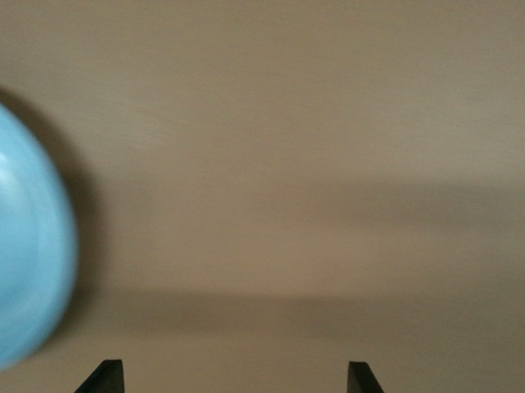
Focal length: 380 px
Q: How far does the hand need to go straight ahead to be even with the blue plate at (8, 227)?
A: 3.6 in
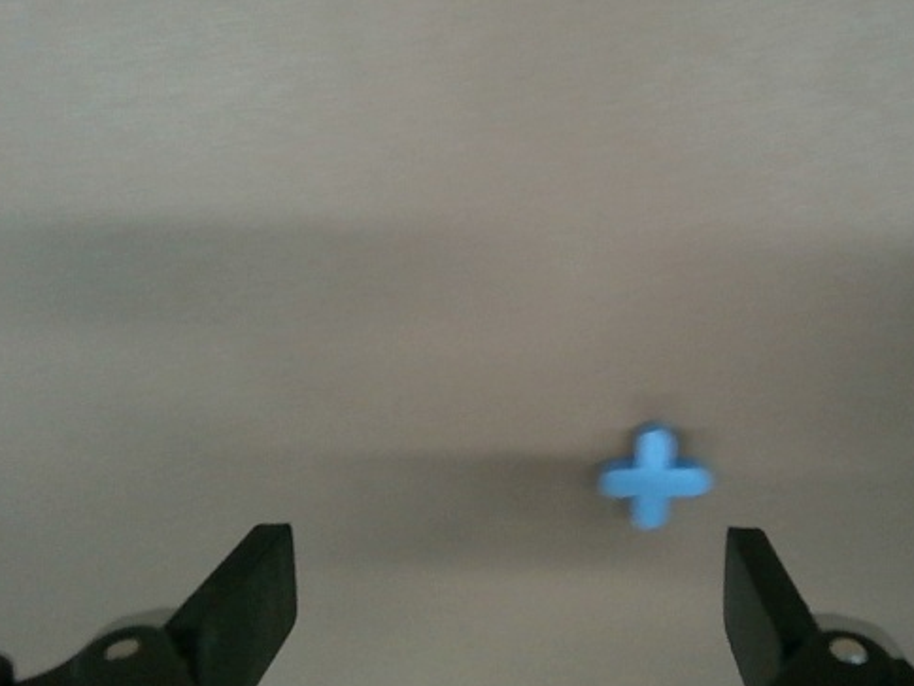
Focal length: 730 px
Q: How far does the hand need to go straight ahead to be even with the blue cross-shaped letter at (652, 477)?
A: 1.9 in
